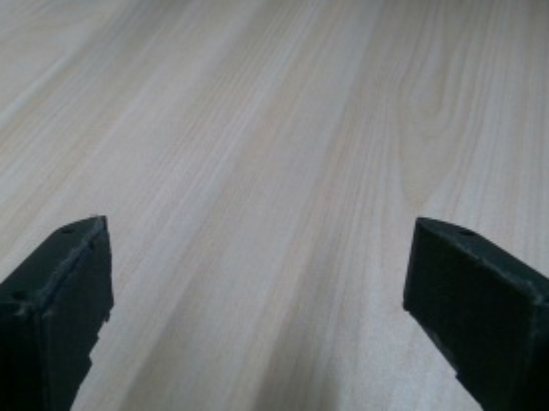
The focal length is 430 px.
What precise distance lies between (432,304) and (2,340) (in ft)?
0.27

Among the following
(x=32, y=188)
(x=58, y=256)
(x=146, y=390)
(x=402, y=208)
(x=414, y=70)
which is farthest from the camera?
(x=414, y=70)

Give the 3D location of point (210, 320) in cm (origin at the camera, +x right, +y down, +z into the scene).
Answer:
(-2.0, 3.5, 13.0)

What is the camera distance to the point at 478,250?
0.09m

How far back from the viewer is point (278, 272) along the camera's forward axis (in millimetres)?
143

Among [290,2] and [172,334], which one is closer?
[172,334]

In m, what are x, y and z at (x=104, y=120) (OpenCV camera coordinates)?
(-0.068, -0.034, 0.168)

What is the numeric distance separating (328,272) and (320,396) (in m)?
0.04

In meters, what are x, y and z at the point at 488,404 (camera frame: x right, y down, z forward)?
(0.036, 0.034, 0.078)

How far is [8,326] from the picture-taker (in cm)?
6.0

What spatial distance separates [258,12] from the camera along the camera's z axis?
0.736 feet

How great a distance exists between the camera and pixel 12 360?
6.1 cm

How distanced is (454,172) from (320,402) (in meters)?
0.11

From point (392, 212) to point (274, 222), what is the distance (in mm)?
44

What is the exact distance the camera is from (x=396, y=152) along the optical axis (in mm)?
183

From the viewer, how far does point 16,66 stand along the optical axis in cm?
17.7

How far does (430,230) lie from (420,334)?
59 mm

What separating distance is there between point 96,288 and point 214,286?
0.187ft

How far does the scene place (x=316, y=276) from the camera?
0.475 feet

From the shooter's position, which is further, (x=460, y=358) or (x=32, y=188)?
(x=32, y=188)

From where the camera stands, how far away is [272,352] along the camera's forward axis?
12.8 centimetres

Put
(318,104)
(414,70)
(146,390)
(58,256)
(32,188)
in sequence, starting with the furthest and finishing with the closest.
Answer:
1. (414,70)
2. (318,104)
3. (32,188)
4. (146,390)
5. (58,256)
